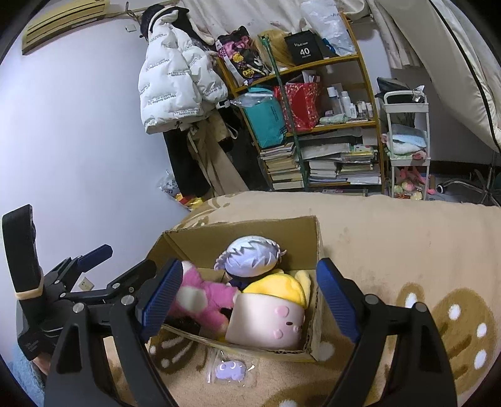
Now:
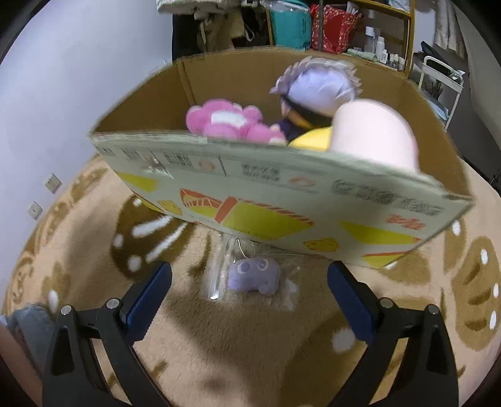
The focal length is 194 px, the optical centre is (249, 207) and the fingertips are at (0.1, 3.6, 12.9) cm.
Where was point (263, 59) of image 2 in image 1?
[213, 231]
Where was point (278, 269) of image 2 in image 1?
[243, 366]
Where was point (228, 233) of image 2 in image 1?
[216, 347]
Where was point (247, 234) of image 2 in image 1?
[226, 348]
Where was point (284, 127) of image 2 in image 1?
[235, 282]
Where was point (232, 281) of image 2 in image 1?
[218, 374]
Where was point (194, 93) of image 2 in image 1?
[181, 249]
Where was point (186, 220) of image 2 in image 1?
[192, 339]
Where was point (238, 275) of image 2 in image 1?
[220, 371]
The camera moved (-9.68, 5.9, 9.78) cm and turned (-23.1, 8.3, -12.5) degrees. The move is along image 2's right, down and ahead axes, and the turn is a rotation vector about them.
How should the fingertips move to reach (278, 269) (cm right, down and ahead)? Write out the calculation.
Same point in image 1: (243, 366)
Lens distortion: too large to triangulate
Estimated depth ≈ 14.4 cm
Right of the camera = (x - centre x) * depth / focal length = (278 - 249) * 14.4 / 194 = 2.2 cm
Down from the camera = (y - centre y) * depth / focal length = (269 - 207) * 14.4 / 194 = 4.6 cm
Offset = (right, down, depth) - fingertips = (2.2, 4.6, 14.4) - (0.1, 3.6, 12.9) = (2.1, 1.0, 1.5) cm
Between the fingers? maybe
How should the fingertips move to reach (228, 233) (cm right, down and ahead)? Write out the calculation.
Same point in image 1: (216, 347)
Lens distortion: too large to triangulate
Estimated depth ≈ 16.7 cm
Right of the camera = (x - centre x) * depth / focal length = (228 - 249) * 16.7 / 194 = -1.8 cm
Down from the camera = (y - centre y) * depth / focal length = (233 - 207) * 16.7 / 194 = 2.2 cm
Offset = (right, down, depth) - fingertips = (-1.8, 2.2, 16.7) - (0.1, 3.6, 12.9) = (-1.9, -1.4, 3.8) cm
Between the fingers? no
